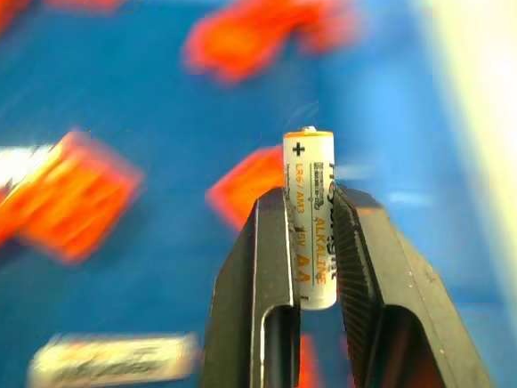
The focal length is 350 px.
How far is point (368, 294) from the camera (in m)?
0.06
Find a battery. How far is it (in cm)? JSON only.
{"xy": [308, 148], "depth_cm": 9.3}
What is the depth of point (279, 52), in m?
0.19
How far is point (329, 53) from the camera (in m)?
0.19
